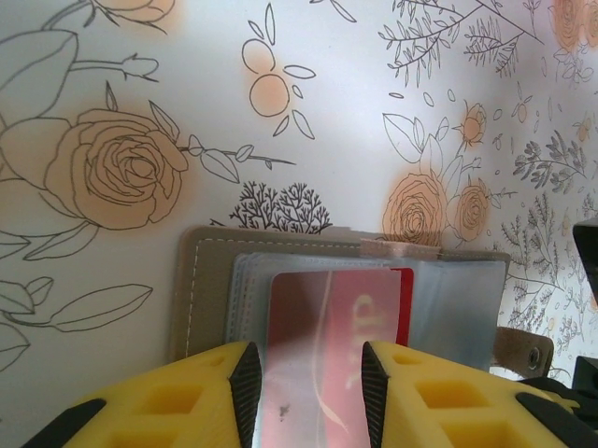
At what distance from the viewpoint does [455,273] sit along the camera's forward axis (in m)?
0.153

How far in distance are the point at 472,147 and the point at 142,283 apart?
145mm

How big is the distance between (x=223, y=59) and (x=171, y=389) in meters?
0.076

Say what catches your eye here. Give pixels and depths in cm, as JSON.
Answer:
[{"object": "holder", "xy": [201, 280], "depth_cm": 9.1}]

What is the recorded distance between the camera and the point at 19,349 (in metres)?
0.072

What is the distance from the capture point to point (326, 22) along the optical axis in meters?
0.107

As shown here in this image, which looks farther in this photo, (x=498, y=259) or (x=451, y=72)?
(x=498, y=259)

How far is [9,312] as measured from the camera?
0.070m

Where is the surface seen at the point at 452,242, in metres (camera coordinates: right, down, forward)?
(0.067, 0.008, 0.161)

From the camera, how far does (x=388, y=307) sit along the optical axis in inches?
4.78

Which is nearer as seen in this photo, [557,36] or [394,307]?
[394,307]

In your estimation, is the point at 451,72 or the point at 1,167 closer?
the point at 1,167

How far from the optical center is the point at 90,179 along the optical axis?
76 millimetres

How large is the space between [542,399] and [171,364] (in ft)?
0.231

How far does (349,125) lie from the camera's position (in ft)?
0.384

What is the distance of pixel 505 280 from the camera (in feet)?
0.640

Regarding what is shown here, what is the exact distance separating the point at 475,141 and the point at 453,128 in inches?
0.72

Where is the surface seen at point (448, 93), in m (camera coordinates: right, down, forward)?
(0.060, -0.053, 0.147)
